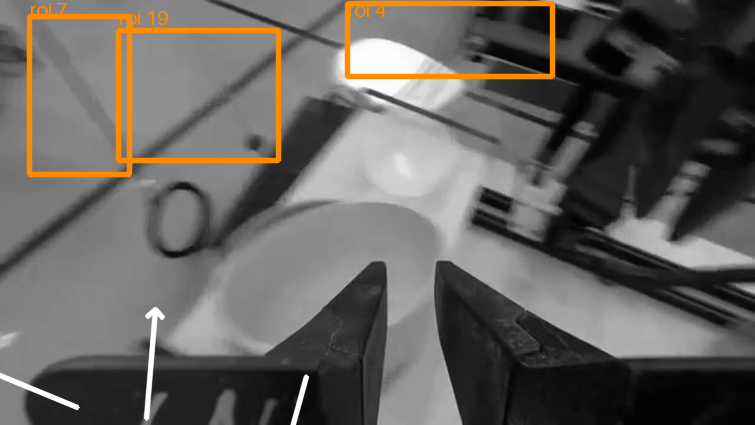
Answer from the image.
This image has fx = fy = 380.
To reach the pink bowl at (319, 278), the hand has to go left.
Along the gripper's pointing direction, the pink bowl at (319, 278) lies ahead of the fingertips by 18 centimetres.
